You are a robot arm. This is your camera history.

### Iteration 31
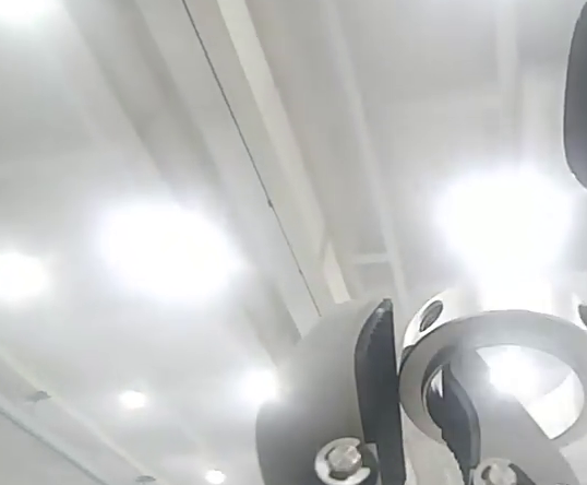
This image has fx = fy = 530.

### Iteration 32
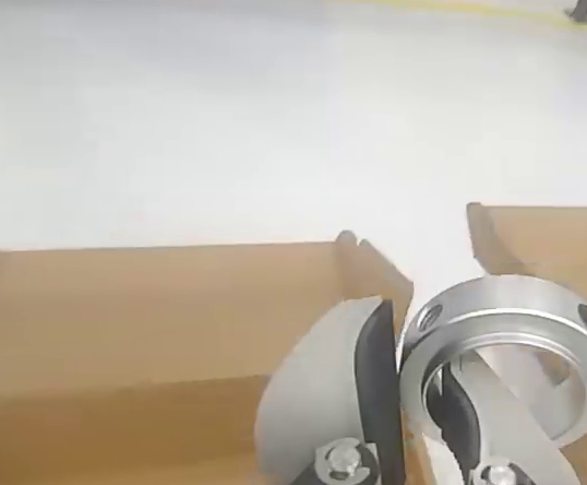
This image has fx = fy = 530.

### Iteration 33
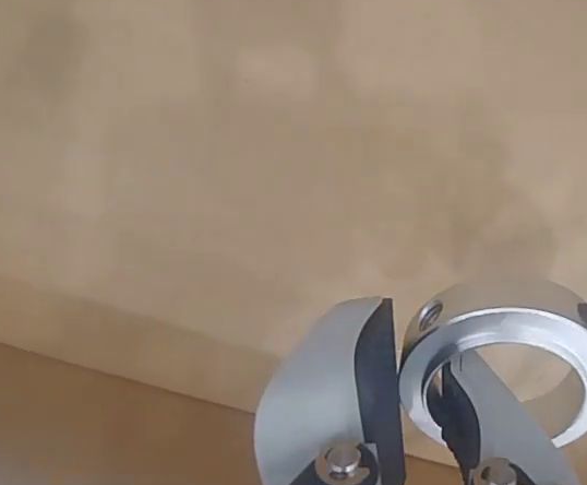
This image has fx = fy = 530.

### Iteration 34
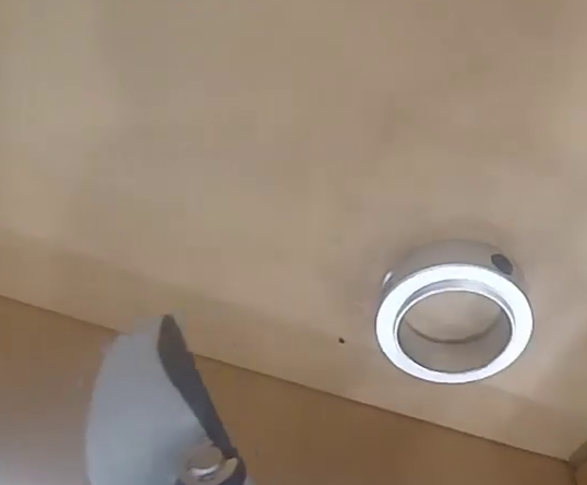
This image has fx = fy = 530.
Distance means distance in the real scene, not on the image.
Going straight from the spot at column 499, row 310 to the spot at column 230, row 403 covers 0.10 m.
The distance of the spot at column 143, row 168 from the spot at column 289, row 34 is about 0.05 m.
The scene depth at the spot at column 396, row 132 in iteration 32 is 2.02 m.
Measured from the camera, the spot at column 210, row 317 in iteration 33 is 0.17 m away.
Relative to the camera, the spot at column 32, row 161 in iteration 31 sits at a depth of 4.06 m.
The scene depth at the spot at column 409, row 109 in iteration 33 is 0.14 m.
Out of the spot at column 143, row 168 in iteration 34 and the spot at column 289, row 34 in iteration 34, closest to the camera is the spot at column 289, row 34 in iteration 34.
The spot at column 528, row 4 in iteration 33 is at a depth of 0.12 m.
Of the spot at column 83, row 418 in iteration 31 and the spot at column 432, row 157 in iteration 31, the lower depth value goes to the spot at column 432, row 157 in iteration 31.
